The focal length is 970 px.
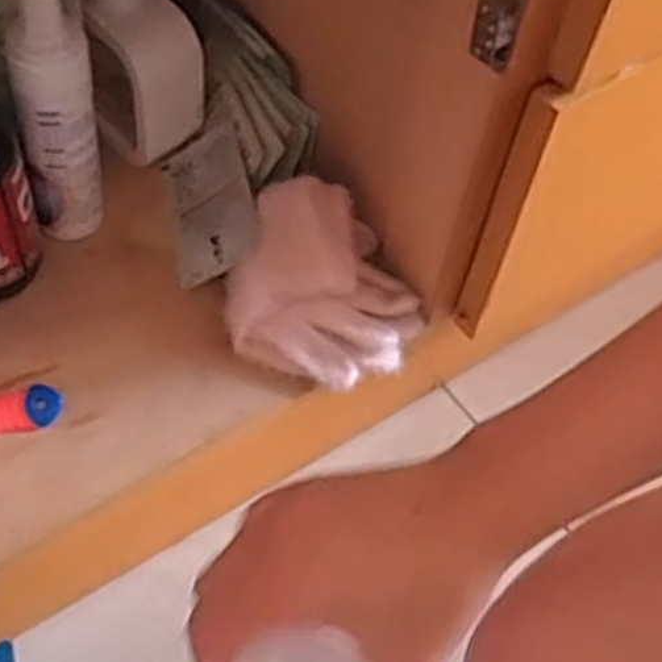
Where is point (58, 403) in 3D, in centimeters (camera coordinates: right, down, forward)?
(-16.3, 4.3, 57.0)

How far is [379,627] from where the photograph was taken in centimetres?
37.6

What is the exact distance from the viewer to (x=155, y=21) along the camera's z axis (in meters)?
0.602

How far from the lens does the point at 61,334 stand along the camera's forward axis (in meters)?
0.595

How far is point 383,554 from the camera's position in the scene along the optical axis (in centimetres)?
37.7

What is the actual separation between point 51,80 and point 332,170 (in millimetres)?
195

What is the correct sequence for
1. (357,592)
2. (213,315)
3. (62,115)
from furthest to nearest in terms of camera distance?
(213,315) > (62,115) > (357,592)

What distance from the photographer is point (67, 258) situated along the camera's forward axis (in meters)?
0.629

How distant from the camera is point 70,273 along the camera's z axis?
2.037 feet

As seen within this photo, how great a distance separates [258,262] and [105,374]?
11.6 cm

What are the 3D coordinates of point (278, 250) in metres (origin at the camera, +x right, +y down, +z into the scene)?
(-0.032, -0.049, 0.588)

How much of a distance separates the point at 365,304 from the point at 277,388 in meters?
0.077

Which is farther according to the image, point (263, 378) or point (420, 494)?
point (263, 378)

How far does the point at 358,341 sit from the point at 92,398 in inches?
6.52

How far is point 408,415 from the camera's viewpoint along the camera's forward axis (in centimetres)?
73.0

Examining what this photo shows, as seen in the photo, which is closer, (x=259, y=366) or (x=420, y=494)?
(x=420, y=494)

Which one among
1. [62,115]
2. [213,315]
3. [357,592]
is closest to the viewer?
[357,592]

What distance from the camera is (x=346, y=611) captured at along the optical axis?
376 mm

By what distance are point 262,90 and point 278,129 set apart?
3.5cm

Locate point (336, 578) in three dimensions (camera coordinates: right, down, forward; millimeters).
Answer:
(2, 96, 376)

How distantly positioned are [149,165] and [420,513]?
39.2 cm

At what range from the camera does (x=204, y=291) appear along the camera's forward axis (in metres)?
0.615

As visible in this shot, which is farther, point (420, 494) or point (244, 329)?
point (244, 329)
